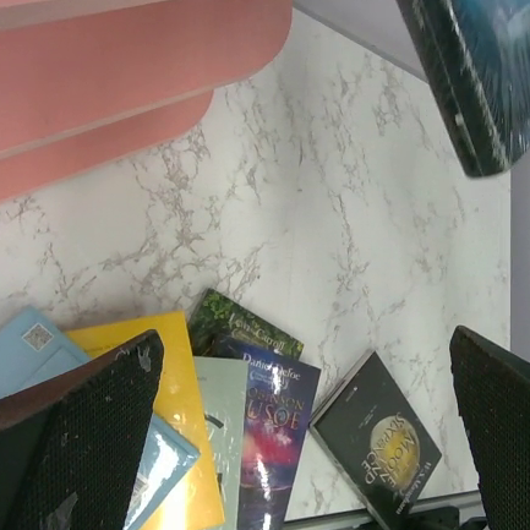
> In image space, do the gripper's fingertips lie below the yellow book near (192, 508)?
No.
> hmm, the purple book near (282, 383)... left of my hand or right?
To line up with the purple book near (282, 383), the gripper must shift left.
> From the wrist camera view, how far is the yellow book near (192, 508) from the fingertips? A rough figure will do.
The yellow book near (192, 508) sits 39 centimetres from the gripper's fingertips.
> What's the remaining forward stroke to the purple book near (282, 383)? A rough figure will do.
Along the tool axis, the purple book near (282, 383) sits beyond the tool tip by 19 centimetres.
